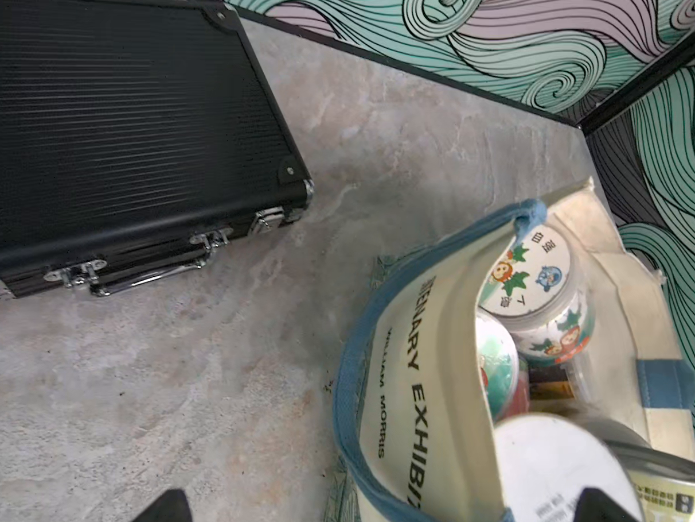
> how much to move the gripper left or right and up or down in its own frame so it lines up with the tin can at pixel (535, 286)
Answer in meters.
right: 0.110m and down: 0.039m
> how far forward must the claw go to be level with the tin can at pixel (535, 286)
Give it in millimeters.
roughly 184mm
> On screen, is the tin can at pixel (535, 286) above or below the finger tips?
above
